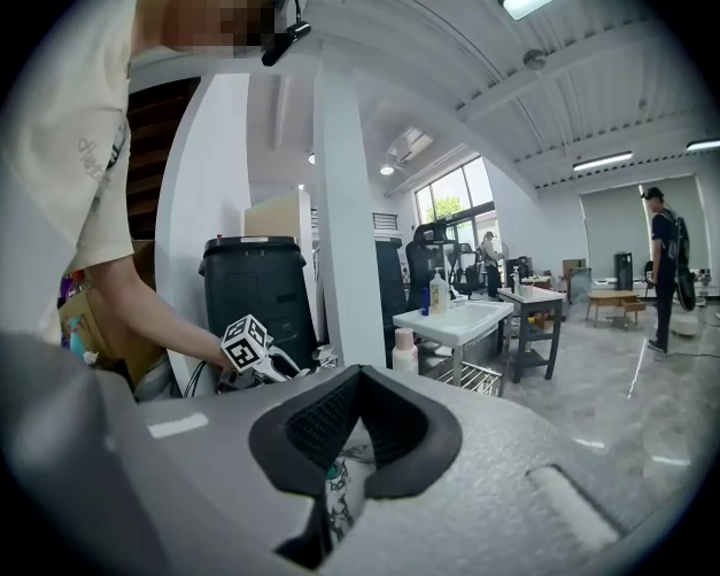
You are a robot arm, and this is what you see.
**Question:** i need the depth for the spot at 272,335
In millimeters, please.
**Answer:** Roughly 808 mm from the viewpoint.

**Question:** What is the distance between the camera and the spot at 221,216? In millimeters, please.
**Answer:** Somewhere near 1298 mm.

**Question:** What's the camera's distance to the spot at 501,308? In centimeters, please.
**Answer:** The camera is 91.7 cm from the spot at 501,308.

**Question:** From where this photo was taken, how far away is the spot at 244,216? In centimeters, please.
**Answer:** Roughly 202.4 cm.

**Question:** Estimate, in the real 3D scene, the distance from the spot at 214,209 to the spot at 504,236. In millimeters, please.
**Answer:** Looks like 5650 mm.

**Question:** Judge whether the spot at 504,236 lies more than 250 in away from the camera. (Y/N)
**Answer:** N

